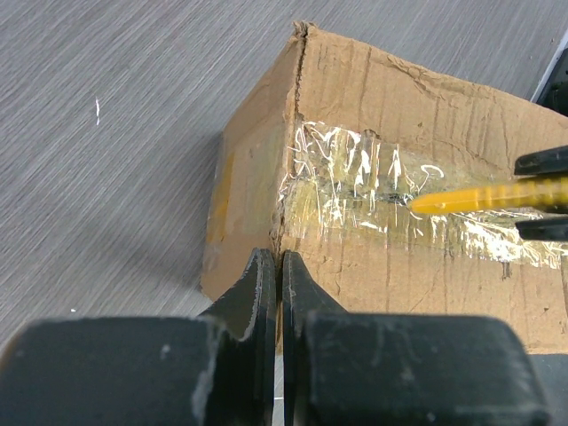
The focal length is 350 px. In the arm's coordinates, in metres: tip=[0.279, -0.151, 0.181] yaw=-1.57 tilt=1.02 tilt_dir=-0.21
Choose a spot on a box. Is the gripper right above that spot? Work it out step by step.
Box: pixel (348, 129)
Going straight down, the gripper lands at: (216, 254)
Error right in the picture: about 0.033 m
Error up in the picture: about 0.059 m
Picture right, in the arm's axes = (cos(yaw), sin(yaw)) = (cos(-1.57), sin(-1.57)) = (0.001, -1.000)
Picture up, in the arm's axes = (-sin(yaw), cos(yaw)) = (1.000, 0.001)
Move = error right * picture right + error up * picture up = 0.033 * (0.001, -1.000) + 0.059 * (1.000, 0.001) = (0.059, -0.033) m
Target = tip + move = (0.279, -0.151) + (0.059, -0.033) = (0.338, -0.184) m
Distance to move = sqrt(0.059^2 + (-0.033)^2) = 0.068 m
Lined up (within 0.02 m)? 0.068 >= 0.02, so no
